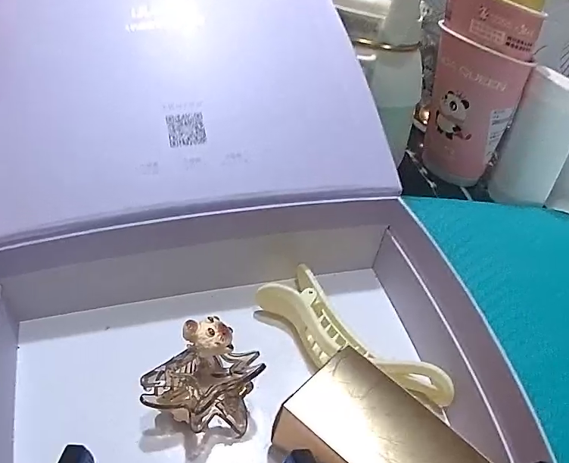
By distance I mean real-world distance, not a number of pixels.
Q: distance between point (79, 299) and point (405, 117)? Tell me briefly.
Answer:
The real-world distance between point (79, 299) and point (405, 117) is approximately 26.1cm.
which is nearer, point (97, 202) or point (328, 193)
Use a full sentence.
Answer:
Of point (97, 202) and point (328, 193), the lower depth value goes to point (97, 202).
Checking: how far is point (328, 193) from point (384, 45)? Use a full sentence.
Answer:
The direct distance between point (328, 193) and point (384, 45) works out to 13.1cm.
Find the distance between point (384, 45) and the camera. Tell me briefly.
Answer:
In camera coordinates, point (384, 45) has a depth of 29.5cm.
Depth estimate for point (208, 255), please. Use a full sentence.
Answer:
From where the picture was taken, point (208, 255) is about 23.7cm away.
